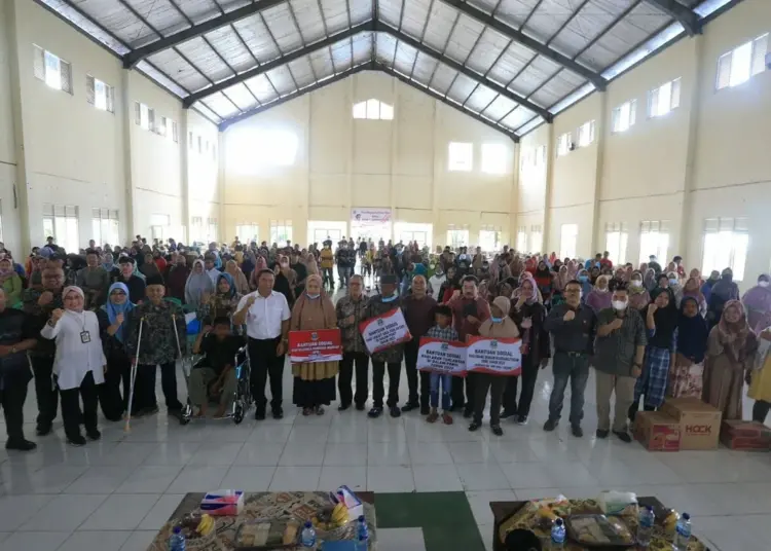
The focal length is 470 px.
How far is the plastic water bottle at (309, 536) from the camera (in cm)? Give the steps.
Endpoints: (309, 521), (307, 548)
Real span ≈ 15.4 cm
Span in pixels = √((309 - 307)² + (548 - 521)²) = 27 px
Depth = focal length × real span / span in pixels = 470 × 15.4 / 27 = 268.1 cm
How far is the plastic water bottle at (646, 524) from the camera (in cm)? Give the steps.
Endpoints: (648, 506), (642, 547)
Real span ≈ 24.4 cm
Span in pixels = √((648 - 642)² + (547 - 506)²) = 41 px
Depth = focal length × real span / span in pixels = 470 × 24.4 / 41 = 279.7 cm
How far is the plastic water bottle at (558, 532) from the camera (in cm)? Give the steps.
Endpoints: (558, 517), (558, 550)
Real span ≈ 19.1 cm
Span in pixels = 550 - 517 = 33 px
Depth = focal length × real span / span in pixels = 470 × 19.1 / 33 = 272.0 cm
